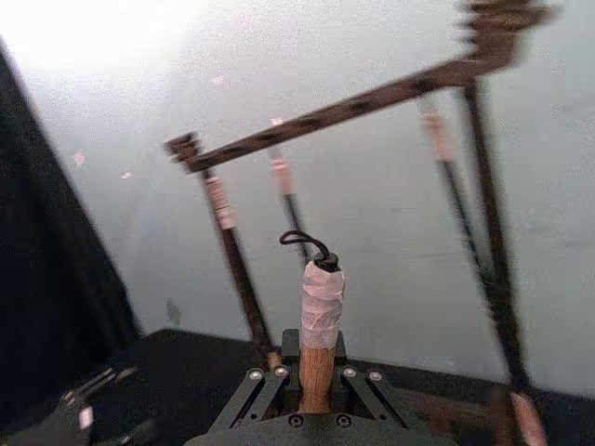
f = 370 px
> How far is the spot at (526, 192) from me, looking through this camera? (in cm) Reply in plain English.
33.8 centimeters or so.
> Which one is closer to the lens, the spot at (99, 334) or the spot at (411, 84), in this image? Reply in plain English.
The spot at (411, 84) is the nearer one.
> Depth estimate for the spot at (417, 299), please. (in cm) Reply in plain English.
Maybe 44.9 centimeters.
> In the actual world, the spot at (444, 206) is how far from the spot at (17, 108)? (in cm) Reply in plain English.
Somewhere around 98.4 centimeters.
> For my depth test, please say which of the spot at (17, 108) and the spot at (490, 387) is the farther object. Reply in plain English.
The spot at (17, 108) lies farther out.
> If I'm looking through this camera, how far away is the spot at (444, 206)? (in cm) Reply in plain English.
The camera is 38.9 centimeters from the spot at (444, 206).
